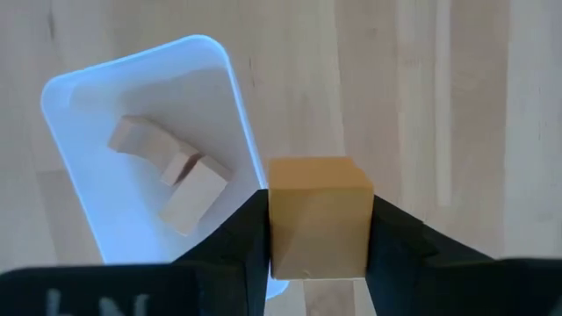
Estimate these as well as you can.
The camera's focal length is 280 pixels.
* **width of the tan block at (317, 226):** 29 mm.
